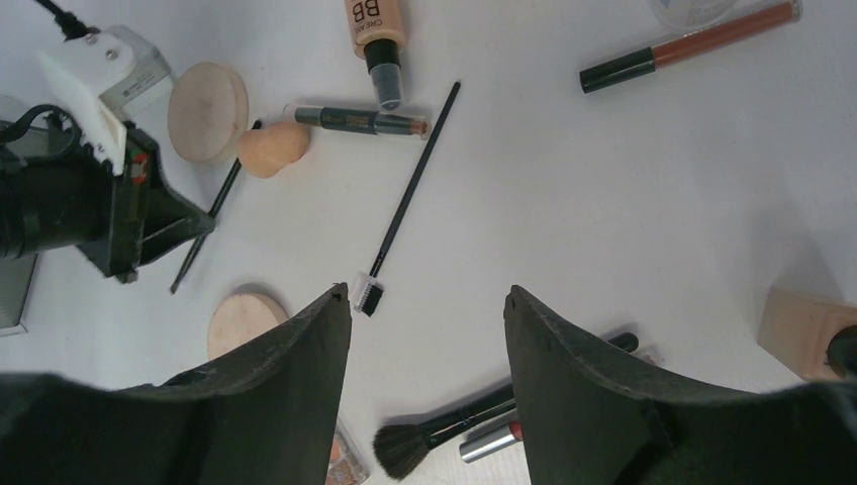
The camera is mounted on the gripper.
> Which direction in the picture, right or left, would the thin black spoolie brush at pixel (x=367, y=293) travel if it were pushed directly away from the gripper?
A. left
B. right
A
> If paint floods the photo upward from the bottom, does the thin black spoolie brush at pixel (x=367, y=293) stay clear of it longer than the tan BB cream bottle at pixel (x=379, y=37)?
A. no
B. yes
A
